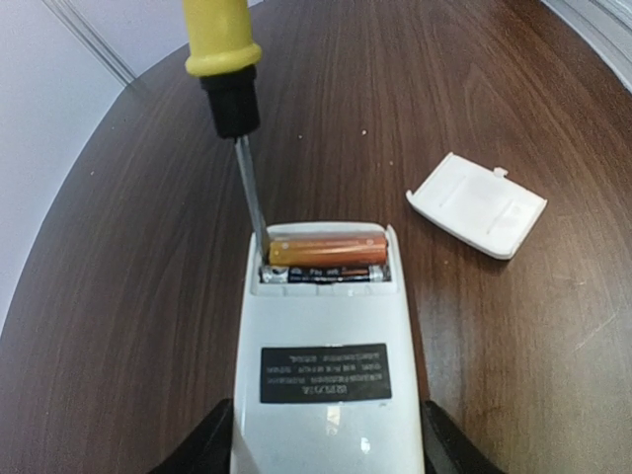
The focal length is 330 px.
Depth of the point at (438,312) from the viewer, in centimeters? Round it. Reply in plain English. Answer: The camera is separated from the point at (438,312) by 11 centimeters.
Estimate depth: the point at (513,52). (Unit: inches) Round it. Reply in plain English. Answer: The z-distance from the camera to the point at (513,52) is 6 inches.
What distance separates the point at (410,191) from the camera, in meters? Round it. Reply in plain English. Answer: From the viewpoint of this photo, the point at (410,191) is 0.13 meters away.
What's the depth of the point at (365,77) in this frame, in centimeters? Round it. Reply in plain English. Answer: Relative to the camera, the point at (365,77) sits at a depth of 20 centimeters.
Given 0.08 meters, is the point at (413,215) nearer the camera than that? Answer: Nope.
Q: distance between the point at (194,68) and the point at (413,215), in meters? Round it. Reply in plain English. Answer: Between the point at (194,68) and the point at (413,215), the distance is 0.10 meters.
